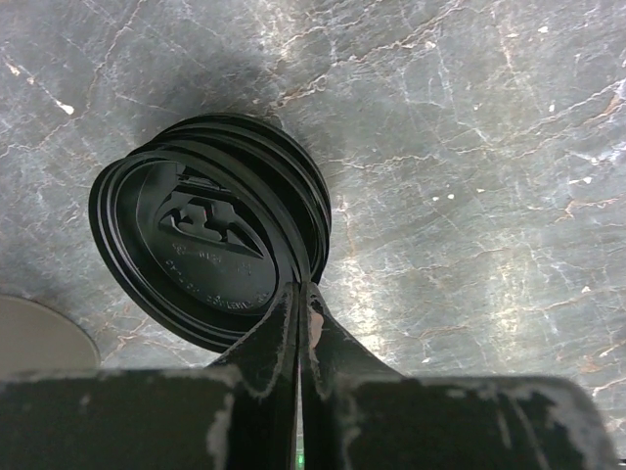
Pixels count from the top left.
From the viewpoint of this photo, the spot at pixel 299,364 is 82 millimeters away.
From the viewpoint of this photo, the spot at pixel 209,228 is 173 millimeters away.
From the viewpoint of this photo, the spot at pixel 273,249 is 167 millimeters away.
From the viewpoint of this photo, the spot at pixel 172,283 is 198 millimeters away.
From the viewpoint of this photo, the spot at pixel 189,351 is 300 millimeters away.
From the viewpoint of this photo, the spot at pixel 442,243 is 225 millimeters away.
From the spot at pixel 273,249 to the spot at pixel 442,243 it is 102 millimeters.
